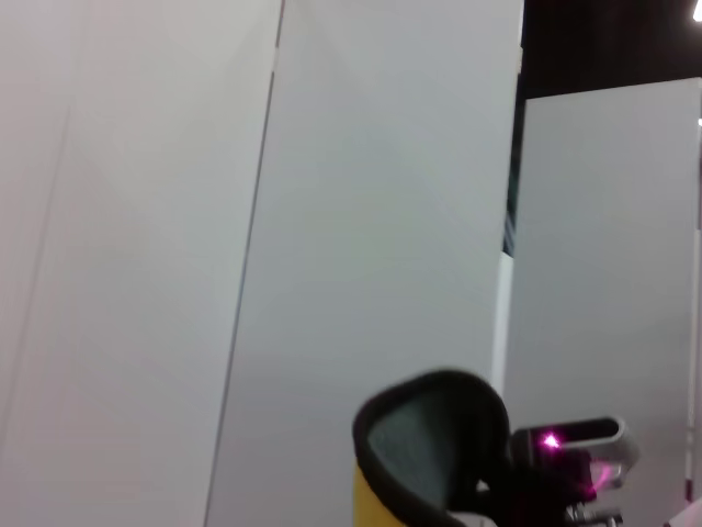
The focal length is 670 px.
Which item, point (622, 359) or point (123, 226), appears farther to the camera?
point (622, 359)

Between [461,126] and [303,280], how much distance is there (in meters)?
0.348

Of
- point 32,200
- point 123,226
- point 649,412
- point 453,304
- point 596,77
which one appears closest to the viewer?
point 32,200

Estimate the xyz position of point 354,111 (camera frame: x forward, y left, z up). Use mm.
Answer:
(1099, -18, 255)

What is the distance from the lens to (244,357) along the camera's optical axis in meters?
1.047

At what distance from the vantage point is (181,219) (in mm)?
922

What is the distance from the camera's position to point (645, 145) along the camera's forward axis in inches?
62.15

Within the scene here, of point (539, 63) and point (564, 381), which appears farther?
point (539, 63)

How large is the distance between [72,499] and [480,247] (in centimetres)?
64.2

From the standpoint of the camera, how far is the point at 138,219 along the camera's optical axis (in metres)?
0.834

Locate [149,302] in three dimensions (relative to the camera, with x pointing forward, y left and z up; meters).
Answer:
(0.861, 0.249, -0.046)

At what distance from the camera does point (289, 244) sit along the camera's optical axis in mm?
1076

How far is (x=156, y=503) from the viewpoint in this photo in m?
0.887

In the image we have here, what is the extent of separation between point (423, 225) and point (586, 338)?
2.193 ft

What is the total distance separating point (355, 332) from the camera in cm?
102.2

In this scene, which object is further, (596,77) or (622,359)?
(596,77)

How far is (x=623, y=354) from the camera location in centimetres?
148.1

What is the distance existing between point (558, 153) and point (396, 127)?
0.719 metres

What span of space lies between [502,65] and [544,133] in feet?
2.179

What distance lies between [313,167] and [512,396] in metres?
0.755

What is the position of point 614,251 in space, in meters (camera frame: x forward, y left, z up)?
(1.539, -0.619, 0.033)

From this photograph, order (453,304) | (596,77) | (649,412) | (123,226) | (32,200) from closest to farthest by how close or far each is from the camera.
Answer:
1. (32,200)
2. (123,226)
3. (453,304)
4. (649,412)
5. (596,77)

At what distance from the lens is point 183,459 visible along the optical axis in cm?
94.3
